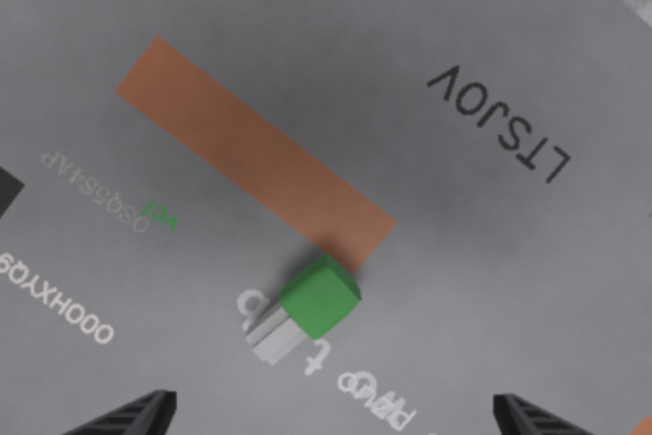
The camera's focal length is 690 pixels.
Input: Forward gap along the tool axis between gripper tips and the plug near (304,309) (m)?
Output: 0.038
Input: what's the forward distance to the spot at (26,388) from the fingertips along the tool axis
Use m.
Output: 0.050
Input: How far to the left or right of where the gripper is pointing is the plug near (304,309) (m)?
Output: left 0.009
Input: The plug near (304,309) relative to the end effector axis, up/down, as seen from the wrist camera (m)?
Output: up 0.006
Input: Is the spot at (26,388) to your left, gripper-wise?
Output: yes
